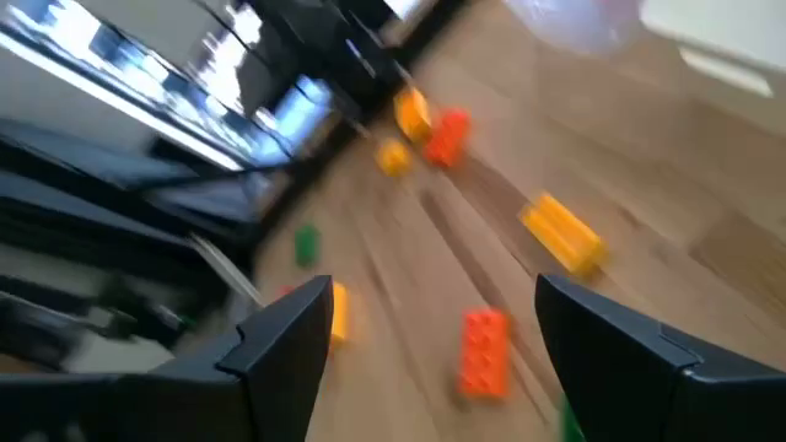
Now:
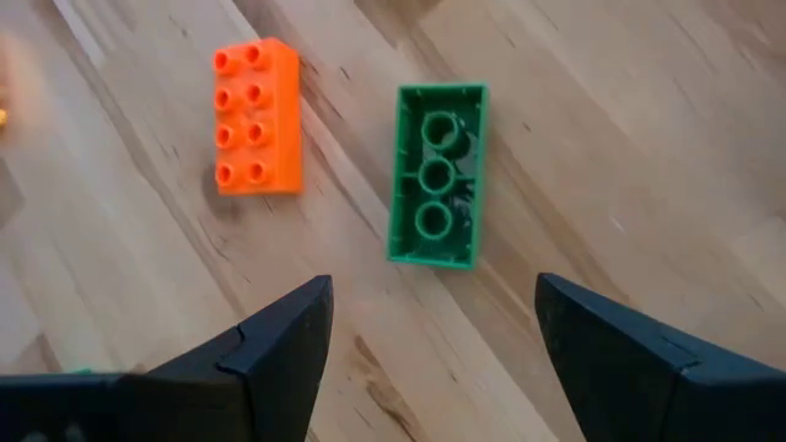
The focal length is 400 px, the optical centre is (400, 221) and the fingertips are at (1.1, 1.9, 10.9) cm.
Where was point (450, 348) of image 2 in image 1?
out of view
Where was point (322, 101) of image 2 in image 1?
[521, 343]
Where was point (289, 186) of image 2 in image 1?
[499, 393]
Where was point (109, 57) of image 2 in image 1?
[404, 307]
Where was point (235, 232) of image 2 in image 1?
[462, 419]
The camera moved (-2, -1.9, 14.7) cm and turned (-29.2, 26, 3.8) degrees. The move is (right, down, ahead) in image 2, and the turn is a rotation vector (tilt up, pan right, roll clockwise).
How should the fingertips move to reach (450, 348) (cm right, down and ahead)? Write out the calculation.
Match in image 1: out of view, so can't triangulate
Estimated depth ≈ 16.5 cm
Right of the camera = (x − centre x) × depth ÷ focal length = (450 − 400) × 16.5 ÷ 400 = 2.1 cm
Down from the camera = (y − centre y) × depth ÷ focal length = (348 − 221) × 16.5 ÷ 400 = 5.2 cm
Offset = (right, down, depth) − fingertips = (2.1, 5.2, 16.5) − (1.1, 1.9, 10.9) = (1.0, 3.3, 5.6) cm
Between the fingers? no
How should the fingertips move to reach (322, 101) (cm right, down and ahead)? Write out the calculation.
Match in image 1: (521, 343)
Lens distortion: small, but the point shifts too little to triangulate reliably
Estimated depth ≈ 18.2 cm
Right of the camera = (x − centre x) × depth ÷ focal length = (322 − 400) × 18.2 ÷ 400 = -3.5 cm
Down from the camera = (y − centre y) × depth ÷ focal length = (101 − 221) × 18.2 ÷ 400 = -5.5 cm
Offset = (right, down, depth) − fingertips = (-3.5, -5.5, 18.2) − (1.1, 1.9, 10.9) = (-4.6, -7.4, 7.3) cm
Between the fingers? no
